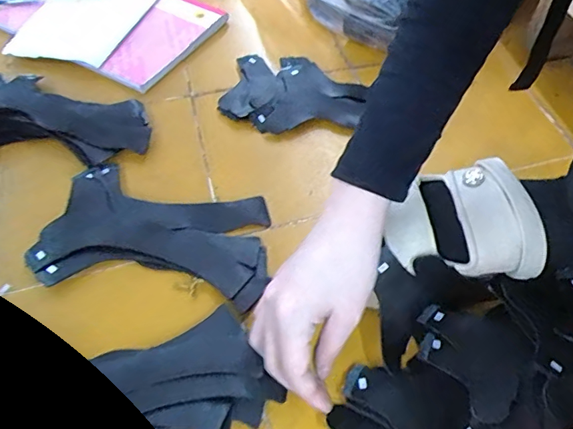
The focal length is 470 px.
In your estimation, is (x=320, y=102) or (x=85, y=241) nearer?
(x=85, y=241)

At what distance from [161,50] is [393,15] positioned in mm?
280

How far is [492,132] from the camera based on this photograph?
52.4 cm

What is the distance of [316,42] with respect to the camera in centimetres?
61.6

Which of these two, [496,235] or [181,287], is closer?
[496,235]

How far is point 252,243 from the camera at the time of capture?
1.461ft

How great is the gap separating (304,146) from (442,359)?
0.261 m

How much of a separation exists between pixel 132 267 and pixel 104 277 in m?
0.024

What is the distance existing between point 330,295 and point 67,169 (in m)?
0.321

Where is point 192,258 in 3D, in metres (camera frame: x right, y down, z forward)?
(-0.083, 0.038, 0.437)

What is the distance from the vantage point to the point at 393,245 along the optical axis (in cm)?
37.2

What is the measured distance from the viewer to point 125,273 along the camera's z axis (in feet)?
1.430

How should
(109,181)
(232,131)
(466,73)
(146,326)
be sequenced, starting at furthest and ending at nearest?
1. (232,131)
2. (109,181)
3. (146,326)
4. (466,73)

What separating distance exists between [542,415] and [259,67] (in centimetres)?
44.5

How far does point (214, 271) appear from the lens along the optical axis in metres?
0.428

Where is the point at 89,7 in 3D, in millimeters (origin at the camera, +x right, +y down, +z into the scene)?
(-273, -290, 661)

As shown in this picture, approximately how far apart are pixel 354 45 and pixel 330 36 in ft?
0.130

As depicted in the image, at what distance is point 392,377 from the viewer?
381 mm

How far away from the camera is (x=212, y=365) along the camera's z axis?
1.229 feet

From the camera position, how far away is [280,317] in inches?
12.26

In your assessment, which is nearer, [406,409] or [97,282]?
[406,409]

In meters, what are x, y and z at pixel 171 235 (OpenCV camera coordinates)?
(-0.104, 0.018, 0.448)

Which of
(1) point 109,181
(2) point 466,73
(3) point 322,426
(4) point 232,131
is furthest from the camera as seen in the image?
(4) point 232,131
